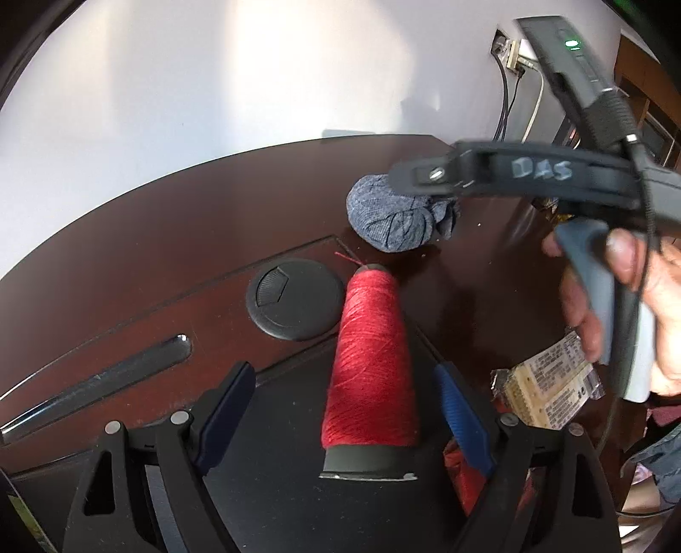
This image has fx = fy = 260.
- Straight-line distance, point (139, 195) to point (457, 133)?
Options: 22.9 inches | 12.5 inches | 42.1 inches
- 22.9 inches
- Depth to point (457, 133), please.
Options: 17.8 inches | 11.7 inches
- 17.8 inches
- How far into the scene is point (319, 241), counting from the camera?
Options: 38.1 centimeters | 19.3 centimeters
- 19.3 centimeters
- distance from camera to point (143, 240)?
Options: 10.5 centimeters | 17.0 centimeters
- 17.0 centimeters
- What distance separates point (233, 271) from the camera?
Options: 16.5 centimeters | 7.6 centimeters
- 16.5 centimeters
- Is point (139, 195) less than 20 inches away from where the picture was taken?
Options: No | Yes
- Yes
